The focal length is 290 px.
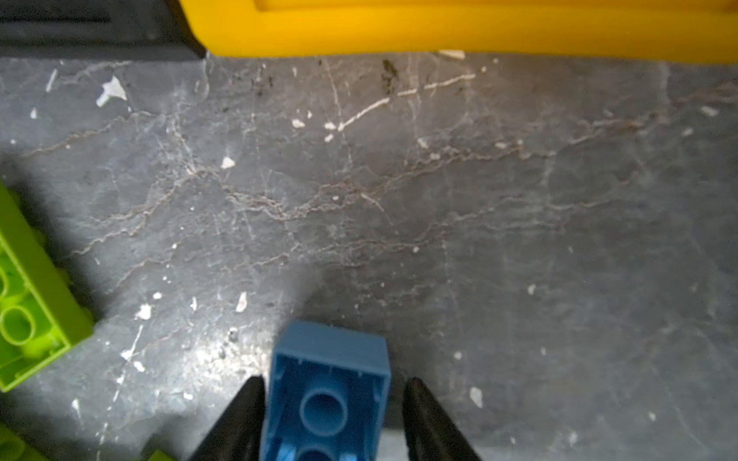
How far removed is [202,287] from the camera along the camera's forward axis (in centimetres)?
9.8

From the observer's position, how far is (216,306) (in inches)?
3.90

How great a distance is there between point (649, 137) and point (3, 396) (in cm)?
24.4

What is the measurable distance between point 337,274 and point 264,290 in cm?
2.6

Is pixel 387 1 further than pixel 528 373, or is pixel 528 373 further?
pixel 528 373

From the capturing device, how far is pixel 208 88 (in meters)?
0.090

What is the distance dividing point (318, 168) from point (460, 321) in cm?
6.6

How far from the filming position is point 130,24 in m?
0.055

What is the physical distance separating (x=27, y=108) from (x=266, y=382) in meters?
0.123

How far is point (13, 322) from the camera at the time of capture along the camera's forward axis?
0.089 meters

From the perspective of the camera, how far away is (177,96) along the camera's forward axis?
9.0cm

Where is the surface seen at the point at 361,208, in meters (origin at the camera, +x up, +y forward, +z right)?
(0.007, 0.096, -0.003)

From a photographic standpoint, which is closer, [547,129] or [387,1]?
[387,1]

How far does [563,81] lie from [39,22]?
0.136 meters

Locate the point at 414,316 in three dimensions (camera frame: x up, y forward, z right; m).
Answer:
(-0.027, 0.101, 0.014)

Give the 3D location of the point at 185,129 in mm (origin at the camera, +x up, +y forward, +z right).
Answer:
(32, 91, -62)

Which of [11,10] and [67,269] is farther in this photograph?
[67,269]

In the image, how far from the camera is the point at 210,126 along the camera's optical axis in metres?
0.091

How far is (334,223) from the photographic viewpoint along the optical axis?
0.316ft

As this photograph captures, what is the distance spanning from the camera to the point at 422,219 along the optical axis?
9.7 cm

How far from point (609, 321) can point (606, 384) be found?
0.065 ft
